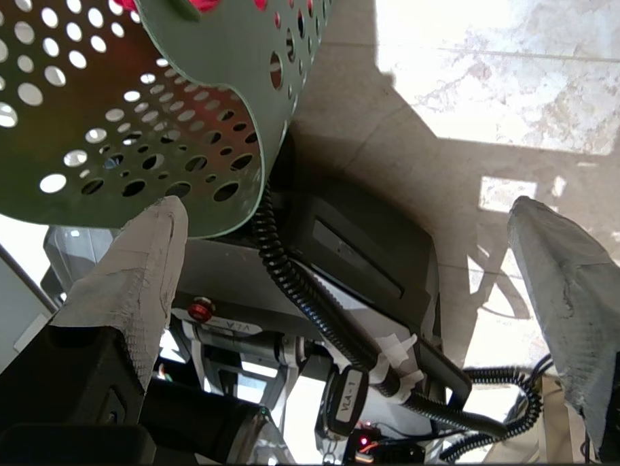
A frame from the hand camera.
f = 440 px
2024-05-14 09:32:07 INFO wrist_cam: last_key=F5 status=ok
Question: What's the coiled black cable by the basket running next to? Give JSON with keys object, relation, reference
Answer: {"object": "coiled black cable", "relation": "next to", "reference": "black plastic housing"}

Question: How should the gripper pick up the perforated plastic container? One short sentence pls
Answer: Pinch it by the rim and lift slowly, keeping clear of the coiled cable.

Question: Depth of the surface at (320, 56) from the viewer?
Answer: 49.1 centimeters.

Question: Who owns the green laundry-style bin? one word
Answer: Unknown

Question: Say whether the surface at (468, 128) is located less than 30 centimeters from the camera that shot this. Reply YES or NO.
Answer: NO.

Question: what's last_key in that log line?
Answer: It's F5

